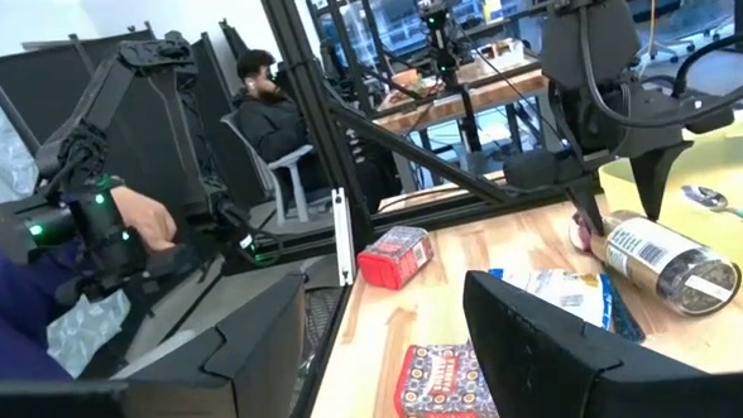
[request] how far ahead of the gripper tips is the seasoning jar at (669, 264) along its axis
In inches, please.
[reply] 8.2 in.
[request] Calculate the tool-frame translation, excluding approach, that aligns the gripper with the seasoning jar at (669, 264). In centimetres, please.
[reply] Right: 25.1 cm, down: 9.5 cm.
